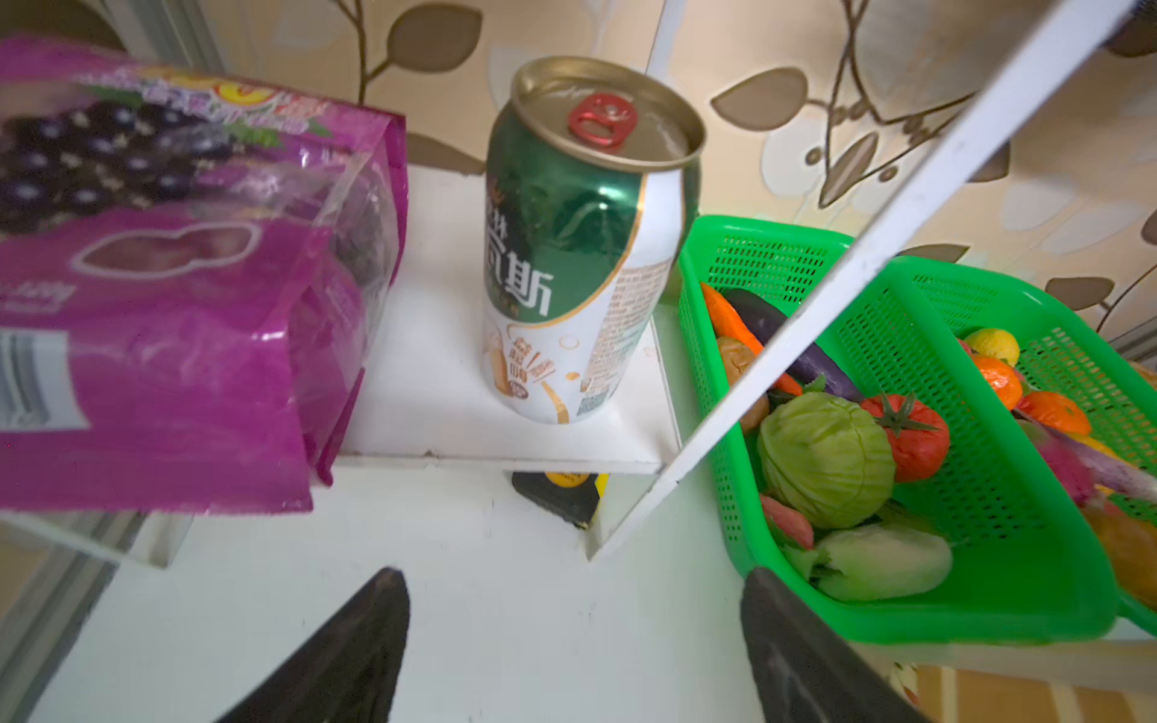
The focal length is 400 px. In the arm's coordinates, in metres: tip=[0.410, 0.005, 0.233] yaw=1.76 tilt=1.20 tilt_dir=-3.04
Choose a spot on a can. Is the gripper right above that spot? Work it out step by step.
Can: at (582, 249)
Spot straight below the gripper: (501, 688)
Offset right in the image ≈ -0.007 m (as if seen from straight overhead; perspective puts the point's pixel right of the landing spot)
Offset up in the image ≈ 0.066 m
Image right, in the arm's axes = (cos(yaw), sin(yaw)) = (cos(1.76), sin(1.76)) = (-0.188, 0.982)
Image up, in the arm's axes = (-sin(yaw), cos(yaw)) = (-0.982, -0.188)
Move = offset right × image right + offset up × image up = -0.007 × (-0.188, 0.982) + 0.066 × (-0.982, -0.188) = (-0.063, -0.019) m
Goal = tip + move = (0.410, 0.005) + (-0.063, -0.019) = (0.347, -0.014) m
Length of the move = √((-0.063)² + (-0.019)²) = 0.066 m
Lined up (within 0.02 m)? 0.066 ≥ 0.02, so no
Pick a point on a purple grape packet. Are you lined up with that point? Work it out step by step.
Purple grape packet: at (176, 300)
Spot straight below the gripper: (501, 688)
Offset right in the image ≈ -0.105 m
Offset up in the image ≈ 0.053 m
Image right, in the arm's axes = (cos(yaw), sin(yaw)) = (cos(1.76), sin(1.76)) = (-0.188, 0.982)
Image up, in the arm's axes = (-sin(yaw), cos(yaw)) = (-0.982, -0.188)
Move = offset right × image right + offset up × image up = -0.105 × (-0.188, 0.982) + 0.053 × (-0.982, -0.188) = (-0.032, -0.113) m
Goal = tip + move = (0.410, 0.005) + (-0.032, -0.113) = (0.378, -0.108) m
Length of the move = √((-0.032)² + (-0.113)²) = 0.117 m
Lined up (within 0.02 m)? 0.117 ≥ 0.02, so no
